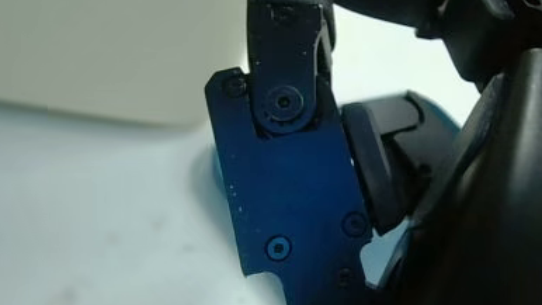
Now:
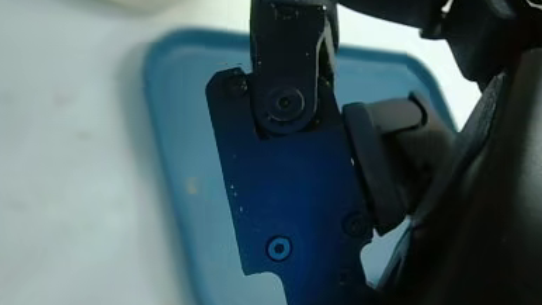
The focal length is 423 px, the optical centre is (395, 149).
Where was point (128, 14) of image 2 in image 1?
[181, 132]
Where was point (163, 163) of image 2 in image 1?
hidden
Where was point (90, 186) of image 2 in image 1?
[210, 291]
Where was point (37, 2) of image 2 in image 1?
[104, 145]
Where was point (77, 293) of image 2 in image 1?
out of view
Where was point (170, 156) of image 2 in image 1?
hidden
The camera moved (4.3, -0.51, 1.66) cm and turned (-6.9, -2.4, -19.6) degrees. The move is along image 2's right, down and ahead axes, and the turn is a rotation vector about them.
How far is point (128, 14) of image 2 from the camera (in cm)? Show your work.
Same point in image 1: (181, 132)
Lens distortion: small
Without the rotation = (181, 132) rotated by (6.9, 2.4, 19.6) degrees = (225, 14)
Disparity in x = 225 − 128 = 97 px
Pixels from centre = 225 − 395 = -170 px
Depth = (focal length × move right − pixels from centre × move ahead) / disparity = (423 × 4.3 − (-170) × 1.66) / 97 = (1818.9 − (-282.2)) / 97 = 2101.1 / 97 = 21.7 cm
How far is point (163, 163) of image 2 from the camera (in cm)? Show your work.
Same point in image 1: hidden, so can't triangulate
Estimated depth ≈ 20.0 cm
